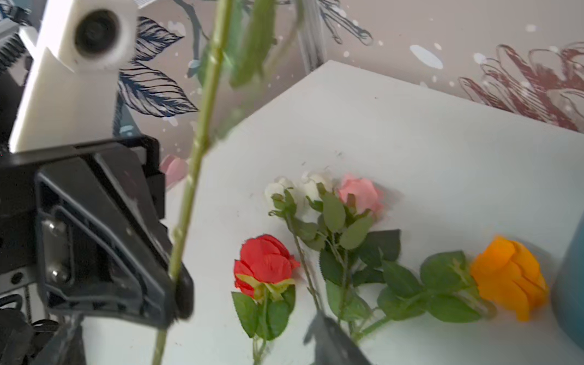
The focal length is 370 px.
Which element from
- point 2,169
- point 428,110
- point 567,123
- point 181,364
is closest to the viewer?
point 2,169

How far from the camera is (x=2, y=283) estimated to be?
0.152m

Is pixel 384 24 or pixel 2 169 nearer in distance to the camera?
pixel 2 169

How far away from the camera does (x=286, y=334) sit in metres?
0.479

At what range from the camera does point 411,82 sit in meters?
0.782

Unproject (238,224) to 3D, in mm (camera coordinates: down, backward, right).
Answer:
(61, -604, -91)

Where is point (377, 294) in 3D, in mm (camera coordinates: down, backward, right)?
(119, -496, 91)

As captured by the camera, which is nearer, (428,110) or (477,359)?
(477,359)

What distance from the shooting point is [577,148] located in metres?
0.589

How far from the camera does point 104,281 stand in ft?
0.521

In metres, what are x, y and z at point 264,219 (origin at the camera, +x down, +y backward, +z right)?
(0.052, -0.602, -0.049)

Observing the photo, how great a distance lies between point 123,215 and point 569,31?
2.038 ft

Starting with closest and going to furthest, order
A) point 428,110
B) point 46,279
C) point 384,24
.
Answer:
1. point 46,279
2. point 428,110
3. point 384,24

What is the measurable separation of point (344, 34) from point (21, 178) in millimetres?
794

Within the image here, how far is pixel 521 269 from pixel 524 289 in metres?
0.016

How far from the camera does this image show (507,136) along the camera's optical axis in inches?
24.66

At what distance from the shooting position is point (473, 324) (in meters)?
0.459

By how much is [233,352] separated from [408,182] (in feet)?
1.088

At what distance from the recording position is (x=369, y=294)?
19.58 inches

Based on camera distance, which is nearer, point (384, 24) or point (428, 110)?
point (428, 110)

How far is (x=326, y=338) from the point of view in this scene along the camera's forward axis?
0.095 m

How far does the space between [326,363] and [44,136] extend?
0.145m

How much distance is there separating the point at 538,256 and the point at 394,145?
0.748 feet
